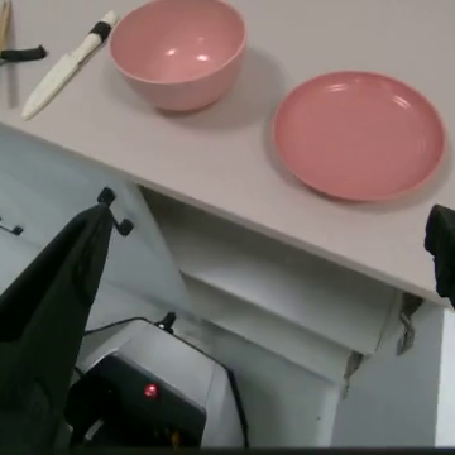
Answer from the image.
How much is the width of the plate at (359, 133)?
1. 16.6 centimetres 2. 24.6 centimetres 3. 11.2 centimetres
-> 1. 16.6 centimetres
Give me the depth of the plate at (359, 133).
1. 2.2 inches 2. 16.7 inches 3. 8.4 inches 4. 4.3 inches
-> 2. 16.7 inches
